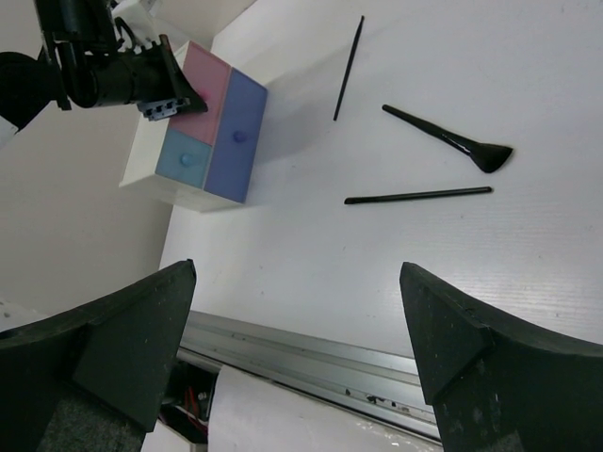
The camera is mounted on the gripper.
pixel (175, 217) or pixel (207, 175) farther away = pixel (175, 217)
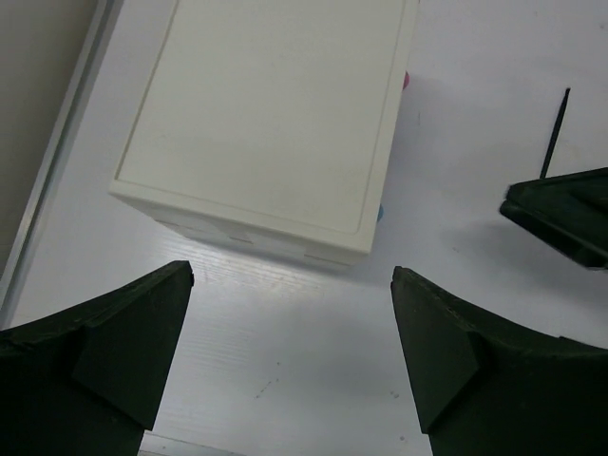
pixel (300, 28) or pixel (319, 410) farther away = pixel (319, 410)
